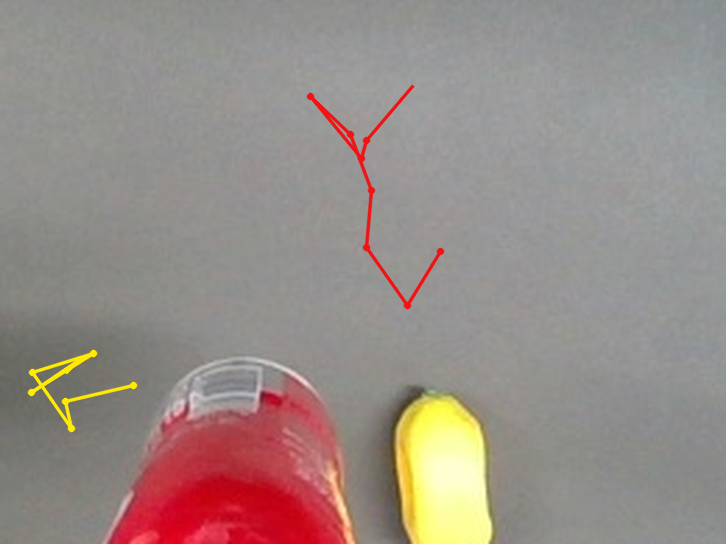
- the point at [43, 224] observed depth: 50.1 cm
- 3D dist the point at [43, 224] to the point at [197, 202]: 7.4 cm
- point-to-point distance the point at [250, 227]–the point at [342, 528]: 33.3 cm
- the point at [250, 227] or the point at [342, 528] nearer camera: the point at [342, 528]
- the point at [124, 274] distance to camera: 51.0 cm
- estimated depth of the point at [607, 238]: 53.4 cm
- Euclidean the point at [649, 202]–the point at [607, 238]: 2.6 cm
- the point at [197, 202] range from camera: 50.7 cm
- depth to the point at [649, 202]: 53.3 cm
